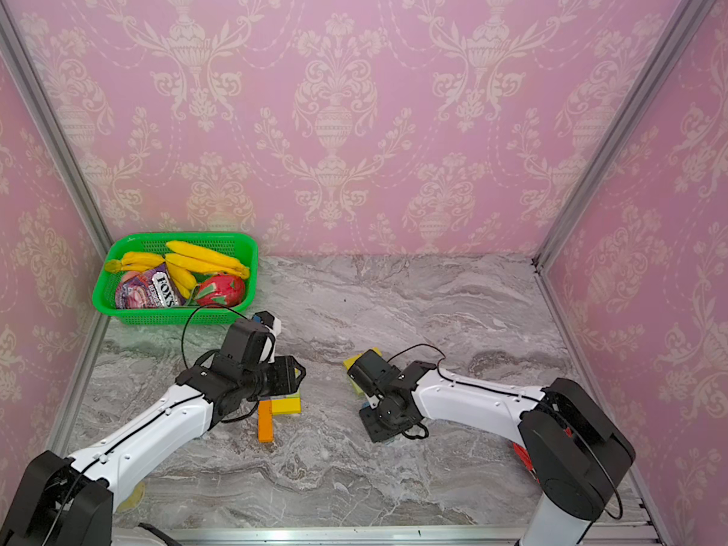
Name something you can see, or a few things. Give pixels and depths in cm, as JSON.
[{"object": "yellow block", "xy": [284, 406], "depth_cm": 94.5}, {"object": "orange block", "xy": [266, 427], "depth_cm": 92.3}, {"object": "purple snack packet", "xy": [154, 287], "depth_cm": 107.1}, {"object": "green plastic basket", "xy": [243, 248], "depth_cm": 114.7}, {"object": "red dragon fruit toy", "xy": [223, 291], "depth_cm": 105.8}, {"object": "yellow banana bunch", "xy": [181, 260], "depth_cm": 110.4}]
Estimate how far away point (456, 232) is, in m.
1.186
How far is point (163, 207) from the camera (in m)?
1.123
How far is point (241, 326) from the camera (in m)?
0.667
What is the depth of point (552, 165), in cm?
103.4
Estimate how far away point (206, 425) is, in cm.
59.3
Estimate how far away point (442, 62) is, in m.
0.853
